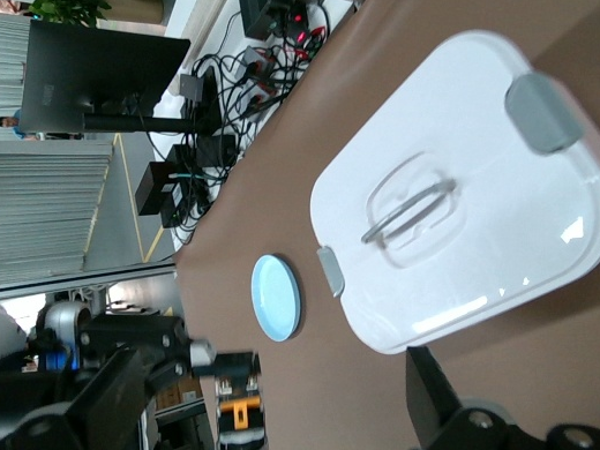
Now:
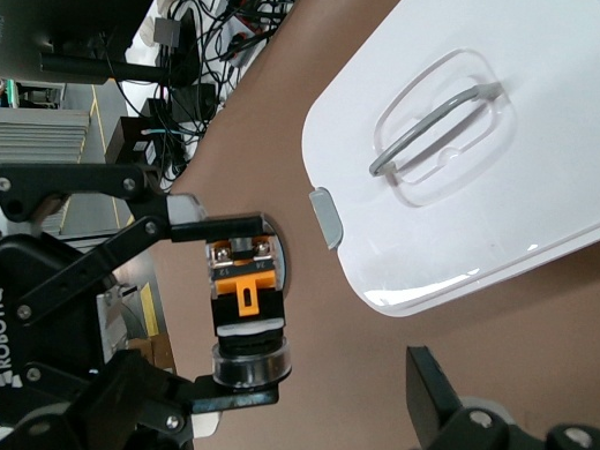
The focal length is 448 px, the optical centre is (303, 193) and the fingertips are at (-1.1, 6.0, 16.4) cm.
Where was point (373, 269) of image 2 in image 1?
[368, 314]
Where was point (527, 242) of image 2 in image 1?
[477, 301]
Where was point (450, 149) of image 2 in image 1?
[422, 225]
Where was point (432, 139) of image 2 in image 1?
[408, 216]
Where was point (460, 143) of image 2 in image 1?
[429, 221]
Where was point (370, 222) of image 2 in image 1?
[365, 277]
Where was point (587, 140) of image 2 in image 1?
[513, 229]
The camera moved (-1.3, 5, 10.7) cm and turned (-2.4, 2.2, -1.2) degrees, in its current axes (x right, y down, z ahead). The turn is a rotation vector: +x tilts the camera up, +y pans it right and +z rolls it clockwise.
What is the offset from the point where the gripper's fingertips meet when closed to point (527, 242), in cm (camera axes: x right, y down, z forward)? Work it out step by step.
Same point in image 1: (477, 301)
Lens distortion: small
Corrected for the turn = (477, 301) rotated by (2.4, -2.2, 1.2) degrees = (454, 283)
Disparity in x = 454 - 527 = -73 px
Pixels from centre = 454 - 303 = 151 px
Depth = (focal length * move right - pixels from centre * move ahead) / disparity = (448 * (-1.3) - 151 * 10.7) / (-73) = (-582.4 - 1615.7) / (-73) = -2198.1 / (-73) = 30.1 cm
Right of the camera ~ 15.2 cm
Down from the camera ~ 3.4 cm
From the fingertips = (right, down, depth) - fingertips = (15.2, 3.4, 30.1) - (-1.1, 6.0, 16.4) = (16.3, -2.6, 13.7) cm
Between the fingers? no
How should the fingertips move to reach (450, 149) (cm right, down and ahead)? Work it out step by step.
Same point in image 1: (422, 225)
Lens distortion: small
Corrected for the turn = (422, 225) rotated by (2.4, -2.2, 1.2) degrees = (403, 208)
Disparity in y = 208 - 149 = 59 px
Pixels from centre = 208 - 193 = 15 px
Depth = (focal length * move down - pixels from centre * move ahead) / disparity = (448 * 5 - 15 * 10.7) / 59 = (2240 - 160.5) / 59 = 2079.5 / 59 = 35.2 cm
Right of the camera = (x - centre x) * depth / focal length = (450 - 303) * 35.2 / 448 = 11.6 cm
Down from the camera = (y - centre y) * depth / focal length = (149 - 193) * 35.2 / 448 = -3.5 cm
From the fingertips = (right, down, depth) - fingertips = (11.6, -3.5, 35.2) - (-1.1, 6.0, 16.4) = (12.7, -9.5, 18.8) cm
Between the fingers? no
